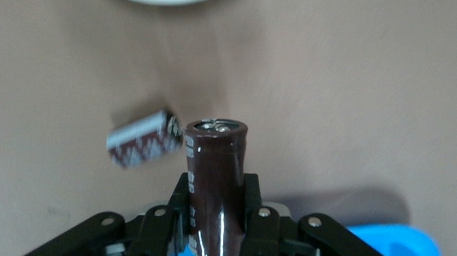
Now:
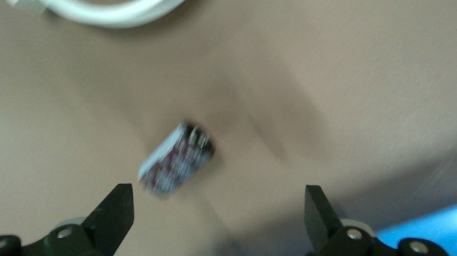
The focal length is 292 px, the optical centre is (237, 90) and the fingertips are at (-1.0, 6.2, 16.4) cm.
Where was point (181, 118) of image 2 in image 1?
[159, 103]
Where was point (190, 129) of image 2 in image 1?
[169, 118]
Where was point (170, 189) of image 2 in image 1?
[135, 164]
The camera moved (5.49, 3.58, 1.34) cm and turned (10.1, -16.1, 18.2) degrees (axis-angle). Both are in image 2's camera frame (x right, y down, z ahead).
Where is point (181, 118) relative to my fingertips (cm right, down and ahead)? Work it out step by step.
Same point in image 1: (159, 103)
Lens distortion: small
Without the rotation = (159, 103) rotated by (-10.1, 16.1, -18.2) degrees = (257, 165)
Parallax in x = 257 - 181 = 76 px
Pixels from centre = 257 - 237 = 20 px
Depth = (focal length × move right - pixels from centre × move ahead) / parallax = (292 × 5.49 - 20 × 1.34) / 76 = (1603.08 - 26.8) / 76 = 1576.28 / 76 = 20.7 cm
Right of the camera = (x - centre x) × depth / focal length = (181 - 237) × 20.7 / 292 = -4.0 cm
Down from the camera = (y - centre y) × depth / focal length = (118 - 90) × 20.7 / 292 = 2.0 cm
From the fingertips = (right, down, depth) - fingertips = (-4.0, 2.0, 20.7) - (-1.0, 6.2, 16.4) = (-3.0, -4.2, 4.3) cm
Between the fingers? no
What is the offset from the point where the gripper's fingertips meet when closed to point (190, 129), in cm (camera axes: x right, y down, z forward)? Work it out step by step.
Same point in image 1: (169, 118)
Lens distortion: small
Without the rotation = (169, 118) rotated by (-10.1, 16.1, -18.2) degrees = (271, 177)
Parallax in x = 271 - 190 = 81 px
Pixels from centre = 271 - 237 = 34 px
Depth = (focal length × move right - pixels from centre × move ahead) / parallax = (292 × 5.49 - 34 × 1.34) / 81 = (1603.08 - 45.56) / 81 = 1557.52 / 81 = 19.2 cm
Right of the camera = (x - centre x) × depth / focal length = (190 - 237) × 19.2 / 292 = -3.1 cm
Down from the camera = (y - centre y) × depth / focal length = (129 - 90) × 19.2 / 292 = 2.6 cm
From the fingertips = (right, down, depth) - fingertips = (-3.1, 2.6, 19.2) - (-1.0, 6.2, 16.4) = (-2.1, -3.6, 2.8) cm
Between the fingers? no
